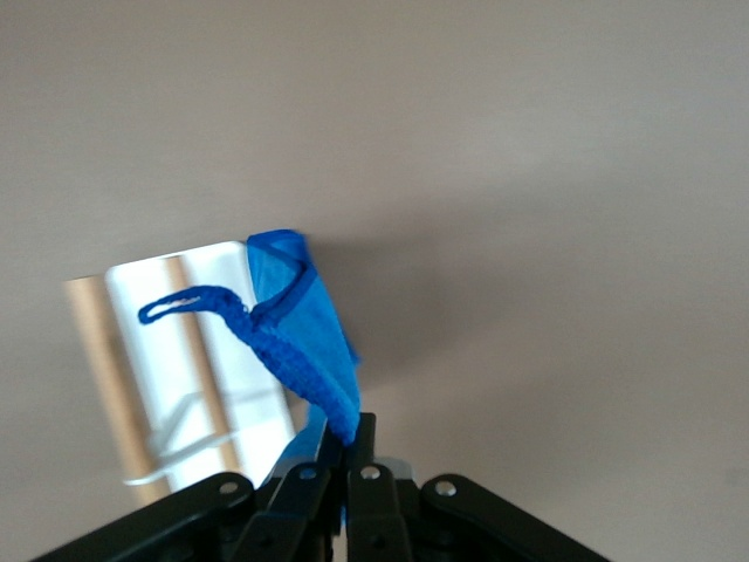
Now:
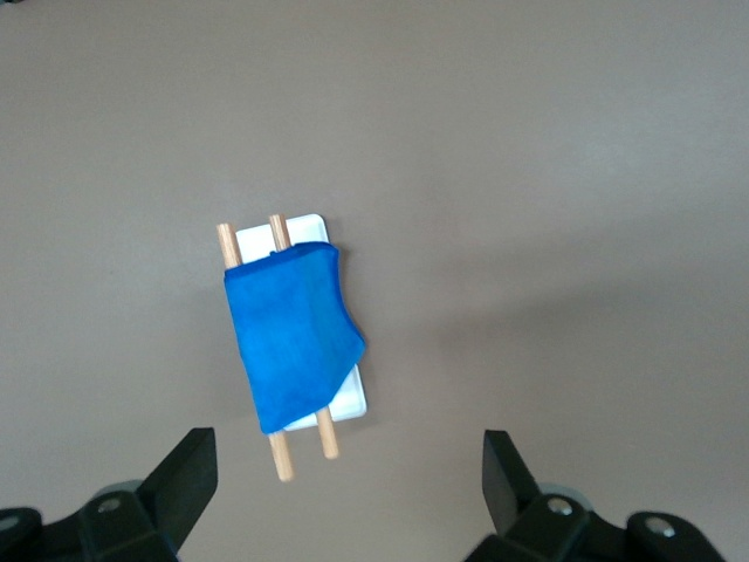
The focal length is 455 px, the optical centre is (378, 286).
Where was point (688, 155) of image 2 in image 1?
[683, 174]
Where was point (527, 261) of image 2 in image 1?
[507, 299]
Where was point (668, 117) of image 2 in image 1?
[664, 129]
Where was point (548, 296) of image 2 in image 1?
[531, 341]
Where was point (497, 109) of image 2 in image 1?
[475, 106]
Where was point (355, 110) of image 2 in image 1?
[289, 96]
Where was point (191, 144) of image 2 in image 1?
[39, 131]
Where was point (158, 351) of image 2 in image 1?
out of view
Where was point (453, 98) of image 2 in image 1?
[420, 89]
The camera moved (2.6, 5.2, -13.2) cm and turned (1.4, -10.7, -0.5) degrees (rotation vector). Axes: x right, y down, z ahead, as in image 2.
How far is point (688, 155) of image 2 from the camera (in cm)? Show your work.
Match in image 1: (683, 174)
Lens distortion: small
Without the rotation = (683, 174) rotated by (-1.4, 10.7, 0.5) degrees = (824, 172)
Parallax in x = 824 − 688 = 136 px
Pixels from centre = 824 − 378 = 446 px
Depth = (focal length × move right − pixels from centre × move ahead) / parallax = (455 × 2.6 − 446 × (-13.2)) / 136 = (1183 − (-5887.2)) / 136 = 7070.2 / 136 = 52.0 cm
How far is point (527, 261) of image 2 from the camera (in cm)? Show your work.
Match in image 1: (507, 299)
Lens distortion: small
Without the rotation = (507, 299) rotated by (-1.4, 10.7, 0.5) degrees = (605, 313)
Parallax in x = 605 − 527 = 78 px
Pixels from centre = 605 − 378 = 227 px
Depth = (focal length × move right − pixels from centre × move ahead) / parallax = (455 × 2.6 − 227 × (-13.2)) / 78 = (1183 − (-2996.4)) / 78 = 4179.4 / 78 = 53.6 cm
